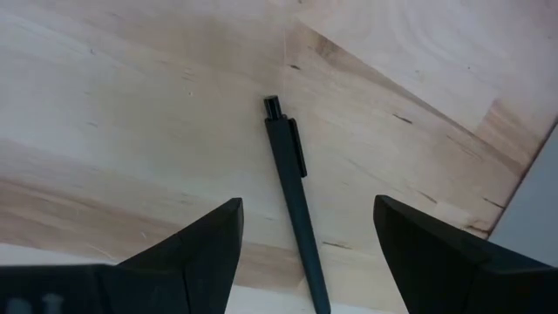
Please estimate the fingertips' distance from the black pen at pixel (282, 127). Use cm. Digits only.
3.7

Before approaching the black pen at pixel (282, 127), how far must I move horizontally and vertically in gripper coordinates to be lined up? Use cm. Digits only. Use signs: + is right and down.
(-1.0, -2.6)

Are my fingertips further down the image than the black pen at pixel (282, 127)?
yes

